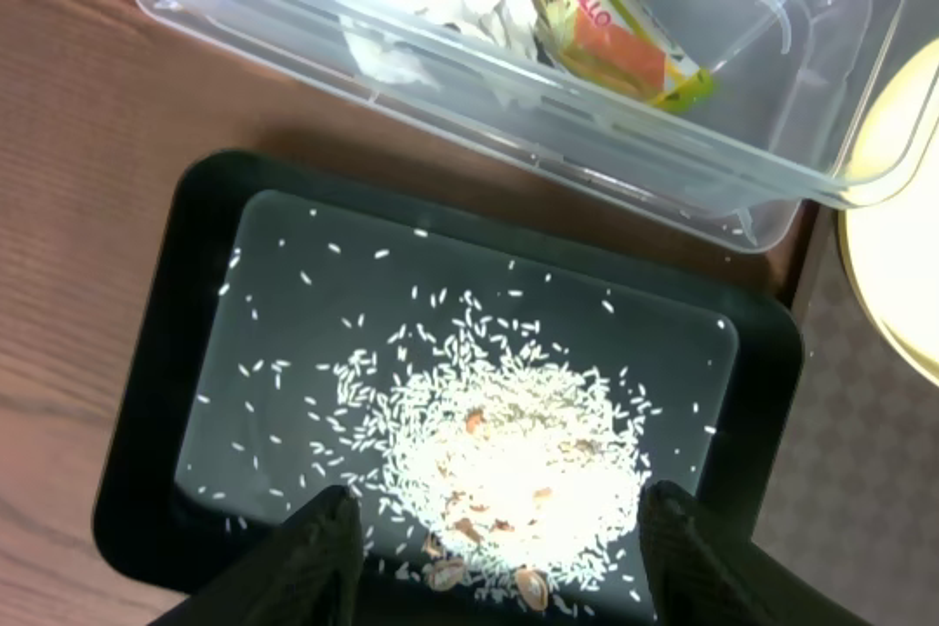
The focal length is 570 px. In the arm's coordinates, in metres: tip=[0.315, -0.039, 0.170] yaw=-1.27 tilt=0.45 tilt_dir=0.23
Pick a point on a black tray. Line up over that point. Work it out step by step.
Black tray: pixel (167, 545)
Going straight down, the gripper lands at: (480, 381)
Error right in the image ~ -0.146 m
Error up in the image ~ -0.077 m
Image right, in the arm's axes = (cos(yaw), sin(yaw)) = (cos(-1.27), sin(-1.27)) = (0.296, -0.955)
Image up, in the arm's axes = (-sin(yaw), cos(yaw)) = (0.955, 0.296)
Move = error right * image right + error up * image up = -0.146 * (0.296, -0.955) + (-0.077) * (0.955, 0.296) = (-0.117, 0.117) m
Goal = tip + move = (0.315, -0.039) + (-0.117, 0.117) = (0.198, 0.078) m
Distance to move = sqrt((-0.117)**2 + 0.117**2) = 0.165 m
Lined up to begin with (within 0.02 m)? 0.165 >= 0.02, so no
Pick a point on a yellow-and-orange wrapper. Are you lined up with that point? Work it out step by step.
Yellow-and-orange wrapper: pixel (604, 37)
Going straight down, the gripper lands at: (480, 381)
Error right in the image ~ 0.054 m
Error up in the image ~ 0.157 m
Image right, in the arm's axes = (cos(yaw), sin(yaw)) = (cos(-1.27), sin(-1.27)) = (0.296, -0.955)
Image up, in the arm's axes = (-sin(yaw), cos(yaw)) = (0.955, 0.296)
Move = error right * image right + error up * image up = 0.054 * (0.296, -0.955) + 0.157 * (0.955, 0.296) = (0.166, -0.005) m
Goal = tip + move = (0.315, -0.039) + (0.166, -0.005) = (0.481, -0.044) m
Distance to move = sqrt(0.166**2 + (-0.005)**2) = 0.166 m
Lined up (within 0.02 m)? 0.166 >= 0.02, so no
